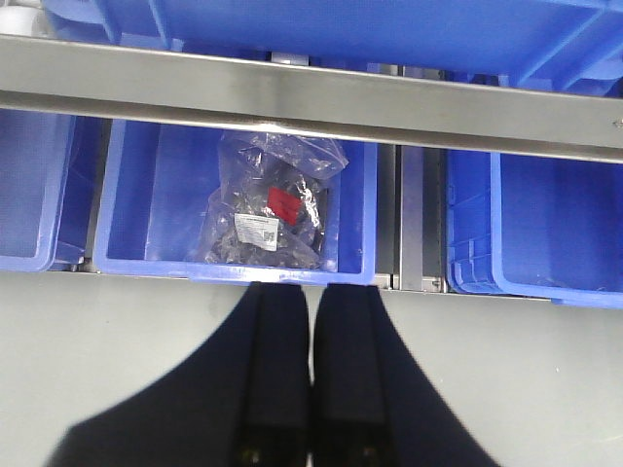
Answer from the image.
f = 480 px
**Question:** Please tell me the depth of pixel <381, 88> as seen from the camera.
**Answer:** 0.301 m from the camera.

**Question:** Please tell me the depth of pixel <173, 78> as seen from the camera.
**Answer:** 0.290 m from the camera.

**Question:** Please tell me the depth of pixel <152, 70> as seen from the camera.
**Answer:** 0.286 m from the camera.

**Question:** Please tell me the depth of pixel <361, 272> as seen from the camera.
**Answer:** 0.673 m from the camera.

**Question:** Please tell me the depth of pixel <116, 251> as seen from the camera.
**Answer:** 0.689 m from the camera.

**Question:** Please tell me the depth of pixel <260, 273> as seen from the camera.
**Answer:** 0.663 m from the camera.

